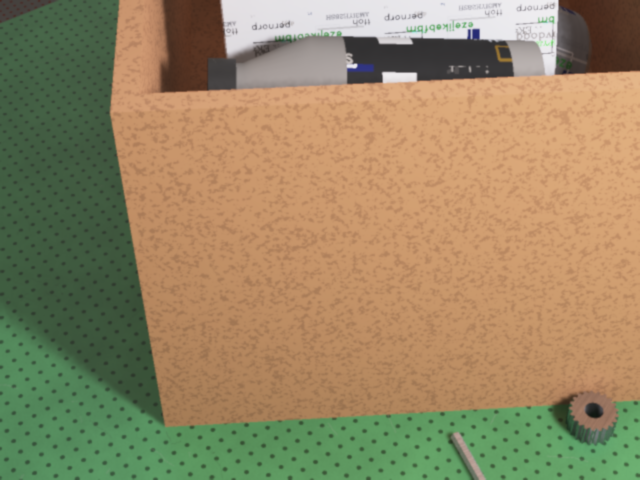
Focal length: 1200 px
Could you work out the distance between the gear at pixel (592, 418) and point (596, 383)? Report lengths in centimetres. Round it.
~2 cm
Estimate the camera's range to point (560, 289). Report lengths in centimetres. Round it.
~57 cm
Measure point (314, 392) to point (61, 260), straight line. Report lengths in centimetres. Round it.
~19 cm
